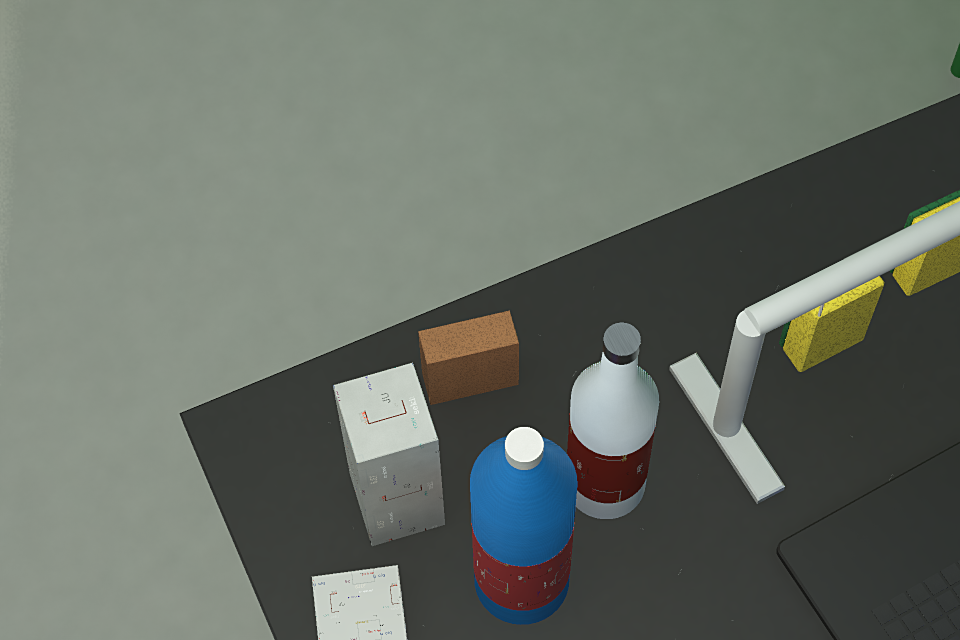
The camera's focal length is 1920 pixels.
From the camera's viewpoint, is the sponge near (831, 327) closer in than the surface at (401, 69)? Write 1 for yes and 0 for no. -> 1
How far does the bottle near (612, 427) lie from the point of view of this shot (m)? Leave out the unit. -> 1.62
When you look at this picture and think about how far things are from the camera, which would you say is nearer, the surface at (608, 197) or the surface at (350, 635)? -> surface at (350, 635)
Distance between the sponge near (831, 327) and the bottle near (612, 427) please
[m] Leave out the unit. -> 0.25
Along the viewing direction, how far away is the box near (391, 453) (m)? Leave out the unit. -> 1.61
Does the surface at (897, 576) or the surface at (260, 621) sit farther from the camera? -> surface at (260, 621)
